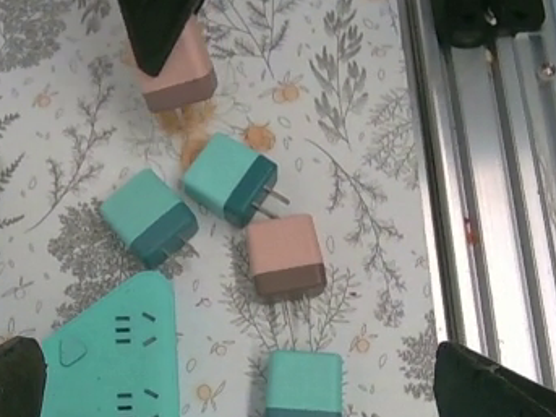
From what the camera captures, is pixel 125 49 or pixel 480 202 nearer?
pixel 480 202

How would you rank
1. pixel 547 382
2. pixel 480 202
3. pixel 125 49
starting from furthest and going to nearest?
pixel 125 49 > pixel 480 202 > pixel 547 382

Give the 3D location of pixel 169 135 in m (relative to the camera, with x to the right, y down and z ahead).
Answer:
(-0.071, -0.047, 0.417)

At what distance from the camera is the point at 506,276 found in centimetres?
39.2

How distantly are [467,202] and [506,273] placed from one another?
0.051 metres

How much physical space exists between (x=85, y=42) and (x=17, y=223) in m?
0.135

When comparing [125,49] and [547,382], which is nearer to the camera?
[547,382]

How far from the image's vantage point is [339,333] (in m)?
0.375

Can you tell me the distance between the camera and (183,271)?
38.6 centimetres

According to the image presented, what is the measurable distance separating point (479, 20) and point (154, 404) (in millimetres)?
321

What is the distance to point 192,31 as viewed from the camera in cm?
37.7

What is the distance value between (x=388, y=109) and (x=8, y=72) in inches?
10.10

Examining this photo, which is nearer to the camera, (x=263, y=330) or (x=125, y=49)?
(x=263, y=330)

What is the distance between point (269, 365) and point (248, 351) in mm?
28

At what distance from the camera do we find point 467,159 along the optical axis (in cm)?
41.9

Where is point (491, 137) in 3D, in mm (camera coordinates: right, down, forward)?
(136, -45, 424)

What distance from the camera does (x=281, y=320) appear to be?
37.7 centimetres

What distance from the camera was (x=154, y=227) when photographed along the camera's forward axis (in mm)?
366

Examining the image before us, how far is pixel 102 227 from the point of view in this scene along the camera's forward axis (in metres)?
0.394

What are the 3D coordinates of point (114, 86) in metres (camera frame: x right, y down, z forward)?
(-0.110, -0.081, 0.429)

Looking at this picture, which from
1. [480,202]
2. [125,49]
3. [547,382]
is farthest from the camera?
[125,49]

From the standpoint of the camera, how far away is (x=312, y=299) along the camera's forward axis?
0.382 metres

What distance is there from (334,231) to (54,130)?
195 mm
